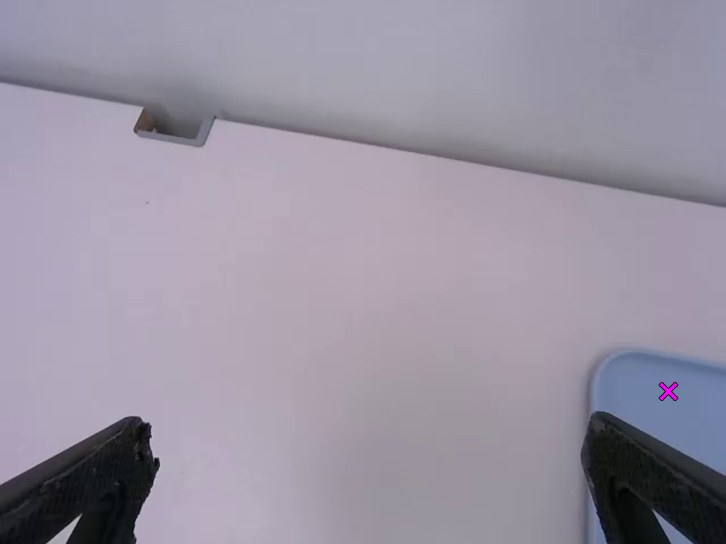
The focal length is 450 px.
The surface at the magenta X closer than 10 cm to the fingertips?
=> no
